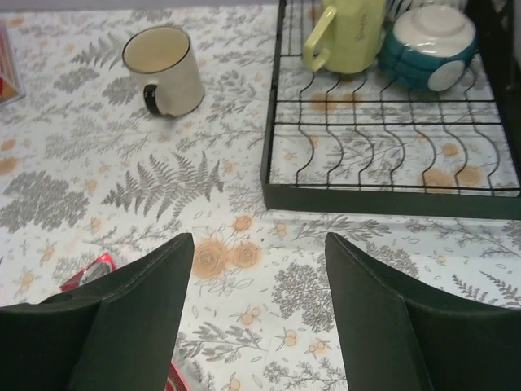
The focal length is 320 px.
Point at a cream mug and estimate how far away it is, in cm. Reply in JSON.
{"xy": [158, 54], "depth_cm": 43.1}
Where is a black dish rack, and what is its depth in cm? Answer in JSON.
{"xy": [356, 144], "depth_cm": 40.6}
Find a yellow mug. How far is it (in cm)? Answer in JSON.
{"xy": [346, 32], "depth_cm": 38.7}
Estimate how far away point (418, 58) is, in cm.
38.0
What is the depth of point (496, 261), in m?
0.333
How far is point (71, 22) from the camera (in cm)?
59.3
